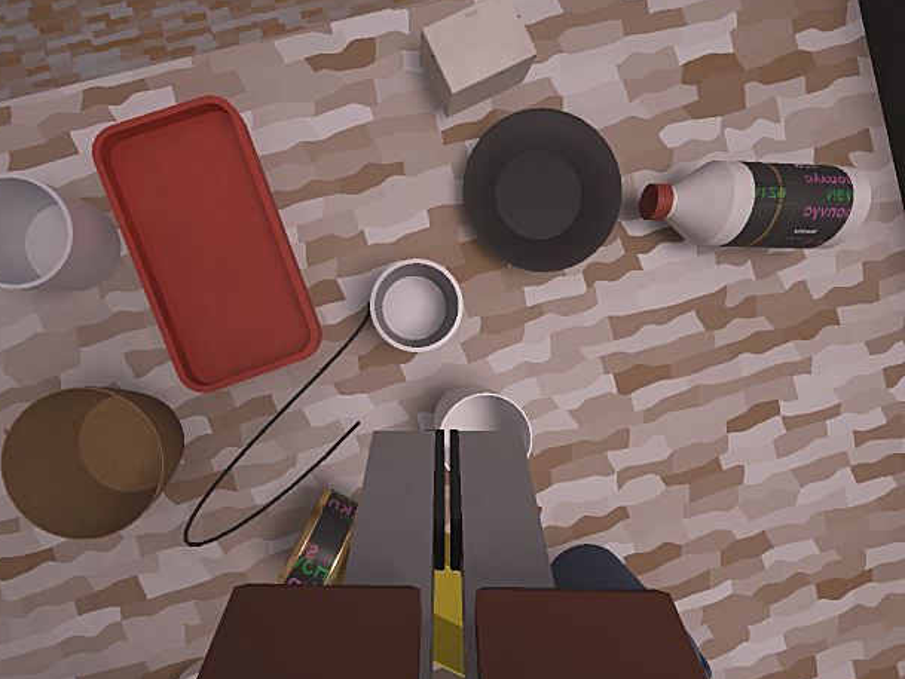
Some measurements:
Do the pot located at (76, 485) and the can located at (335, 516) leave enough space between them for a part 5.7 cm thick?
Yes
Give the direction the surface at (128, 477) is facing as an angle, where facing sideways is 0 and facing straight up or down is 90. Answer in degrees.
About 90 deg
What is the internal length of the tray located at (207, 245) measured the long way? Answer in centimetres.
About 21.9 cm
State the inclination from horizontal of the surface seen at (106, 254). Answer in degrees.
About 86 deg
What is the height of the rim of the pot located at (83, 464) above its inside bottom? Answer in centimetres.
About 5.9 cm
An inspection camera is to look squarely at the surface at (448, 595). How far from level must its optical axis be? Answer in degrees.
About 90 deg
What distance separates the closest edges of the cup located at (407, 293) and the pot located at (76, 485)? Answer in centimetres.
About 18.0 cm
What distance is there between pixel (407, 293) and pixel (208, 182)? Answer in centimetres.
About 19.5 cm
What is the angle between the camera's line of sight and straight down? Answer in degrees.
About 7 deg
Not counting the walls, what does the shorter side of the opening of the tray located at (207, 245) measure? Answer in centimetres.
About 11.0 cm
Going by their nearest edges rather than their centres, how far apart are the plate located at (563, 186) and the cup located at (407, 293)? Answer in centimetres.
About 4.9 cm
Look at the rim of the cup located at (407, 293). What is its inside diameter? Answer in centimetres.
About 6.5 cm
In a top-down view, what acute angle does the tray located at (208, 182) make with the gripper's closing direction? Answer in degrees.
About 71 deg
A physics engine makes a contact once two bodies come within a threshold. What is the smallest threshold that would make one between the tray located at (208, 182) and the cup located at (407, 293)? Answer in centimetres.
About 5.2 cm
